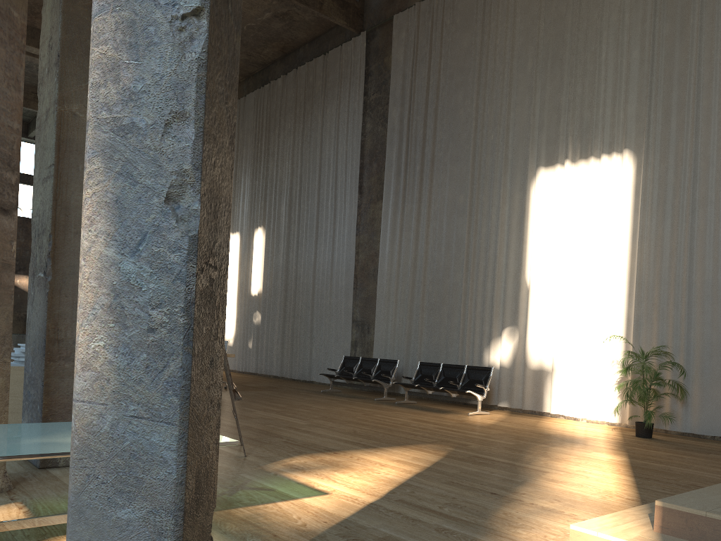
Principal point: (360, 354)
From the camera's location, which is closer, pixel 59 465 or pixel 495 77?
pixel 59 465

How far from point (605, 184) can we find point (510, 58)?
11.0ft

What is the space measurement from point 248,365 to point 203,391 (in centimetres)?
1718

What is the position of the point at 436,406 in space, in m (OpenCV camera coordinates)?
(1.45, 1.00, 11.74)

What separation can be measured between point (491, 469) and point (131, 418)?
4569 millimetres

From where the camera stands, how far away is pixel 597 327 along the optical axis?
33.3 ft

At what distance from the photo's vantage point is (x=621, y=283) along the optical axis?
986cm

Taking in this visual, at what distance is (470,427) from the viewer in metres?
8.78

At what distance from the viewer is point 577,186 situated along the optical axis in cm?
1052

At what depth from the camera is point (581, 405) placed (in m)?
10.3

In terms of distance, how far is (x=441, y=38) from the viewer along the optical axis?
13.0m

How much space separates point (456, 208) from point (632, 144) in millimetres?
3636

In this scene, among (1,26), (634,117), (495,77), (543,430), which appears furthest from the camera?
(495,77)

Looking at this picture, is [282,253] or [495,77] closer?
[495,77]

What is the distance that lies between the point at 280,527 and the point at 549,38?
35.0 feet

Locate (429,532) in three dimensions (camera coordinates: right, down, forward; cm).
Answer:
(41, 105, 367)

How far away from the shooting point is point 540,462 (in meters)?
6.27

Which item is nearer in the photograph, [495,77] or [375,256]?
[495,77]

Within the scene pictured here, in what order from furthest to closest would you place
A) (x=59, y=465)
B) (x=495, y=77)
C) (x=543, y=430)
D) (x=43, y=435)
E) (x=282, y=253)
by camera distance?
(x=282, y=253)
(x=495, y=77)
(x=543, y=430)
(x=59, y=465)
(x=43, y=435)

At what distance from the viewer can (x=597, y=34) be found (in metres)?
10.3

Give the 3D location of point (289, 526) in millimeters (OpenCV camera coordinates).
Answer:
(-415, 1010, 3626)

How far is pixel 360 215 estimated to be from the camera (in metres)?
15.1

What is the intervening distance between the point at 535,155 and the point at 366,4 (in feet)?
23.2
